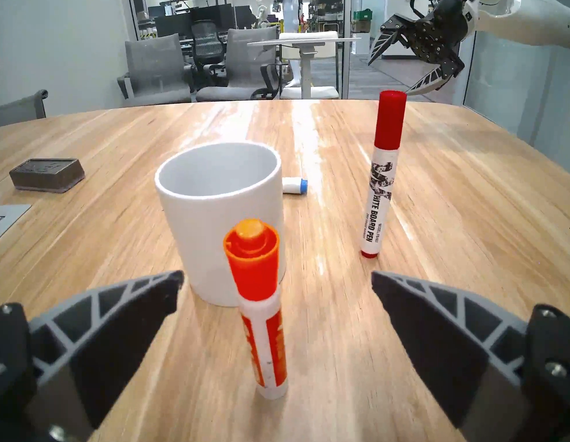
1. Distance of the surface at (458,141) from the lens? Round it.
44 centimeters
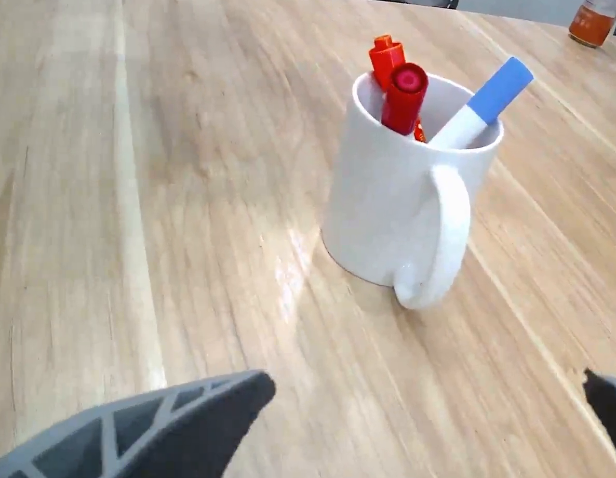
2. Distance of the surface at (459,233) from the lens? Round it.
22 centimeters
